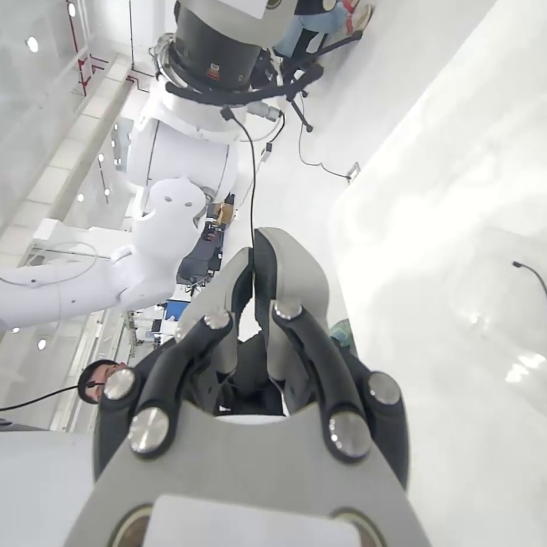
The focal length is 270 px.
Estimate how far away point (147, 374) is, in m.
0.075
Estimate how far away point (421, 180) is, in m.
0.304
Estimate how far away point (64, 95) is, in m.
4.444
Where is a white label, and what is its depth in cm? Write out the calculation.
Location: (190, 538)
Endpoints: (146, 535), (359, 535)
Apparent size = 359 - 146 = 213 px
Real size ≈ 3.4 cm
Distance from the camera = focal length × real size / apparent size = 270 × 3.4 / 213 = 4.3 cm
